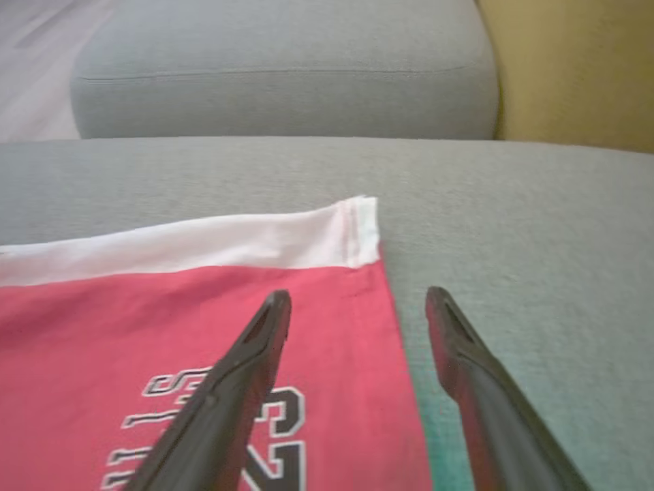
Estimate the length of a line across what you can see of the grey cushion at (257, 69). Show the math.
Physical size ≈ 51.3 cm
Edge pixels: (75, 69), (494, 69)
Apparent size = 494 − 75 = 419 px
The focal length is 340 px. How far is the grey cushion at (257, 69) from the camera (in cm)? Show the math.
Depth = focal length × physical size / apparent size = 340 × 51.3 / 419 = 41.6 cm
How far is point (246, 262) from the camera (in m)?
0.173
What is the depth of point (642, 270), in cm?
16.9
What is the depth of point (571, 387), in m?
0.136
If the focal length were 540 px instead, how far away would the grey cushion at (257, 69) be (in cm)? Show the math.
Depth = focal length × physical size / apparent size = 540 × 51.3 / 419 = 66.1 cm
